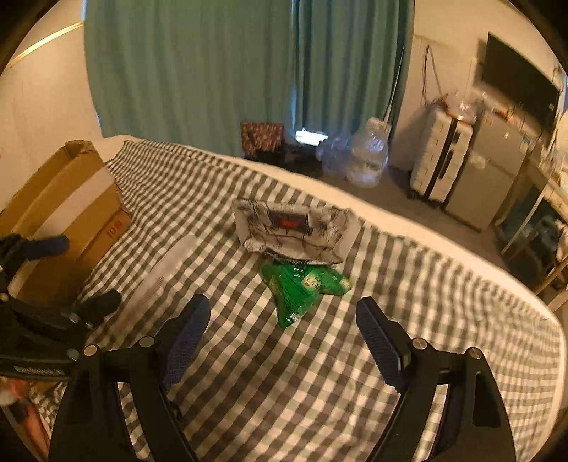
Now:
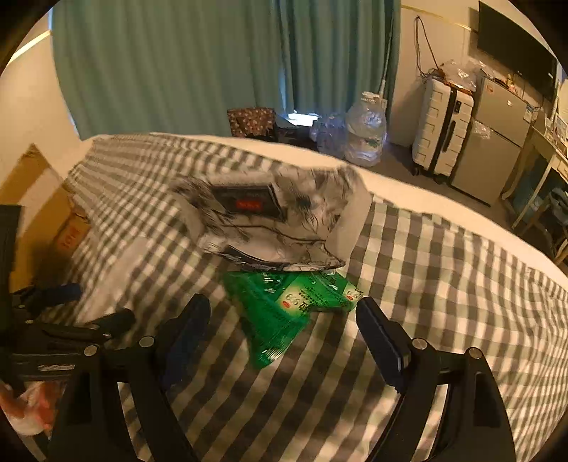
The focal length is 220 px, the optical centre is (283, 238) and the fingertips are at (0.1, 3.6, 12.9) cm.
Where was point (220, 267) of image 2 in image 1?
[258, 262]
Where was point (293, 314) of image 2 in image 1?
[310, 290]
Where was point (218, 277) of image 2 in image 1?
[257, 268]
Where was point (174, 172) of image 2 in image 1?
[215, 188]
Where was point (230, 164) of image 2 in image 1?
[275, 194]
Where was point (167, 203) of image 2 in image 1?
[211, 211]
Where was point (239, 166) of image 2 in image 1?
[282, 196]
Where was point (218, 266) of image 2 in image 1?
[256, 260]
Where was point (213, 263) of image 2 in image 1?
[252, 259]
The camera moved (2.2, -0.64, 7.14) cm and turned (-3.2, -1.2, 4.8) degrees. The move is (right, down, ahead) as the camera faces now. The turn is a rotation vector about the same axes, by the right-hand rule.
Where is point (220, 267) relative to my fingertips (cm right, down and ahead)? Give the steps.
In image 1: (258, 262)
Lens distortion: small
Corrected for the turn = (258, 262) rotated by (3.2, 1.2, -4.8) degrees = (264, 251)
Disparity in x = 264 - 220 = 44 px
Pixels from centre = 264 - 283 = -19 px
Depth = (focal length * move right - pixels from centre * move ahead) / disparity = (220 * 2.2 - (-19) * 7.14) / 44 = (484 - (-135.66)) / 44 = 619.66 / 44 = 14.1 cm
Right of the camera ≈ -4.2 cm
Down from the camera ≈ 2.0 cm
Offset = (right, down, depth) - fingertips = (-4.2, 2.0, 14.1) - (0.1, 3.6, 12.9) = (-4.3, -1.6, 1.2) cm
Would closing now pinch that exact spot? no
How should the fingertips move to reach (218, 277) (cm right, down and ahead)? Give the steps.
In image 1: (257, 268)
Lens distortion: small
Corrected for the turn = (257, 268) rotated by (3.2, 1.2, -4.8) degrees = (264, 257)
Disparity in x = 264 - 218 = 46 px
Pixels from centre = 264 - 283 = -19 px
Depth = (focal length * move right - pixels from centre * move ahead) / disparity = (220 * 2.2 - (-19) * 7.14) / 46 = (484 - (-135.66)) / 46 = 619.66 / 46 = 13.5 cm
Right of the camera ≈ -4.2 cm
Down from the camera ≈ 2.5 cm
Offset = (right, down, depth) - fingertips = (-4.2, 2.5, 13.5) - (0.1, 3.6, 12.9) = (-4.3, -1.1, 0.6) cm
Would closing now pinch that exact spot? maybe
